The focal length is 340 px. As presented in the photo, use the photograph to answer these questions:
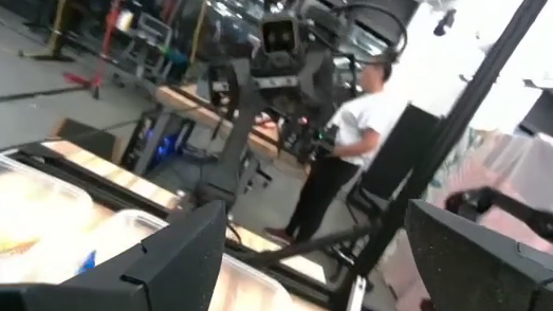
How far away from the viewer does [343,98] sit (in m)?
0.442

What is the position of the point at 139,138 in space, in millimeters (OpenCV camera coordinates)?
(-1035, -131, 2599)

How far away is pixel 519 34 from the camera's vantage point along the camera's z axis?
625mm

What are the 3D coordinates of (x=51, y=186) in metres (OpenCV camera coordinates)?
(-0.291, 0.040, 0.445)

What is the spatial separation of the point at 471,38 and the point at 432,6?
684 mm

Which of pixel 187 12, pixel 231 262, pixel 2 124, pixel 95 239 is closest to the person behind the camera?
pixel 95 239

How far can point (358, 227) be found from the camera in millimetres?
773

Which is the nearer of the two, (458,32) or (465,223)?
(465,223)

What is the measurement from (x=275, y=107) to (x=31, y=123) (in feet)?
8.998

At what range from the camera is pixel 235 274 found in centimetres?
50.7

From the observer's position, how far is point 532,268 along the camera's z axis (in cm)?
6.2

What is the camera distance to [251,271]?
497 millimetres

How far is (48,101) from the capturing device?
299.0 cm

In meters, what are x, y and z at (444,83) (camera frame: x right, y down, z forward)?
(2.359, -1.015, 4.724)

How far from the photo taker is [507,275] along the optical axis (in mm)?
63

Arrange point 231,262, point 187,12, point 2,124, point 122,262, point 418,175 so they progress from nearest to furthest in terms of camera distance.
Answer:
point 122,262 < point 231,262 < point 418,175 < point 2,124 < point 187,12

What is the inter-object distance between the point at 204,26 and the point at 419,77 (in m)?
3.024

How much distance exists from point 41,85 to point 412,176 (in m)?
3.568

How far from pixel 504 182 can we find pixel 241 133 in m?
3.173

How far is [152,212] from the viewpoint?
2.467ft

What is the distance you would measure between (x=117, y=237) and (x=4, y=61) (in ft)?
12.442

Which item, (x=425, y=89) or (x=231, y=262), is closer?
(x=231, y=262)

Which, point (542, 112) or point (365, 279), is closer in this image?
point (365, 279)
